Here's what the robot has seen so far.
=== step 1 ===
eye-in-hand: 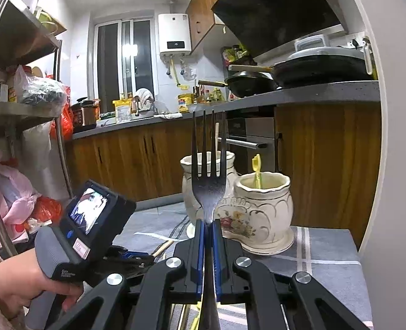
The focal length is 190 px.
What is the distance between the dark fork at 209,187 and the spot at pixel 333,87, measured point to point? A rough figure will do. 405 millimetres
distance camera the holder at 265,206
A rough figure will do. 231 millimetres
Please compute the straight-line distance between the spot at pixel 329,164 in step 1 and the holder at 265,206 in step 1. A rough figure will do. 315 millimetres
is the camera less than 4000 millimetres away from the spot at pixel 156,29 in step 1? Yes
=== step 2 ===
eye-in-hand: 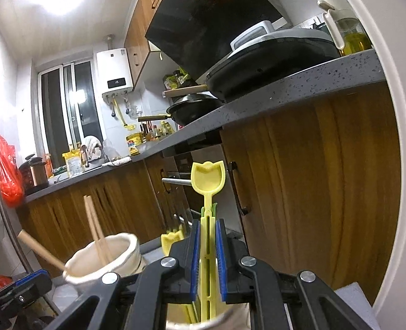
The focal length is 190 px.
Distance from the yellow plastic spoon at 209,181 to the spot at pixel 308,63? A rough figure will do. 302 millimetres
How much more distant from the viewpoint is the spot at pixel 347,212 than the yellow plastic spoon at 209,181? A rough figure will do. 93 millimetres
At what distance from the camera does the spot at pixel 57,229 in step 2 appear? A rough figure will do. 1071 millimetres
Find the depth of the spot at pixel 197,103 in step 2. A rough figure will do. 1064 millimetres
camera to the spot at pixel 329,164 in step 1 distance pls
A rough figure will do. 415 millimetres
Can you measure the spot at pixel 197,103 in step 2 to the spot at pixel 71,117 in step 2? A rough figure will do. 1622 millimetres
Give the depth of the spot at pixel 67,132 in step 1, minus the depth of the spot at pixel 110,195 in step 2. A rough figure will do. -235 millimetres
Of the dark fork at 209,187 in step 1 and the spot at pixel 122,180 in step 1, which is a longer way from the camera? The spot at pixel 122,180 in step 1
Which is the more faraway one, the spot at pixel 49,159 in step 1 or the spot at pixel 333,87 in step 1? The spot at pixel 49,159 in step 1
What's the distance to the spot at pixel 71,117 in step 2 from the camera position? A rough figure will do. 1737 millimetres
